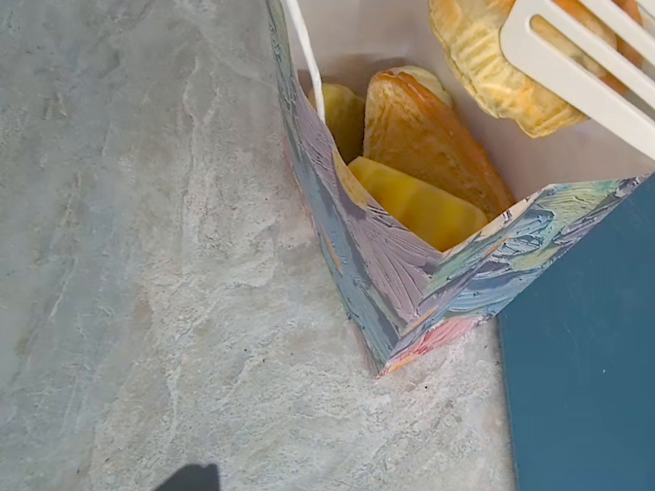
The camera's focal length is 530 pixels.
Input: Give me the depth of the spot at pixel (71, 276).
1. 100.8 cm
2. 47.3 cm
3. 22.2 cm
Output: 2. 47.3 cm
Input: Range to the spot at pixel (21, 397)?
1. 21.8 cm
2. 44.6 cm
3. 10.6 cm
4. 91.3 cm
Output: 2. 44.6 cm
Input: From where this photo was taken, how far away is the spot at pixel (417, 261)?
1. 13.7 cm
2. 21.3 cm
Output: 2. 21.3 cm
Input: Guess how far the spot at pixel (327, 323) is from the lens.
1. 68.5 cm
2. 45.9 cm
3. 30.8 cm
Output: 2. 45.9 cm
Input: From this vantage point, how far off is the spot at pixel (520, 208)?
1. 41.2 cm
2. 20.6 cm
Output: 2. 20.6 cm
Input: Please report the distance between the lens and the spot at pixel (401, 378).
1. 4.5 cm
2. 20.7 cm
3. 9.6 cm
4. 44.5 cm
Output: 4. 44.5 cm
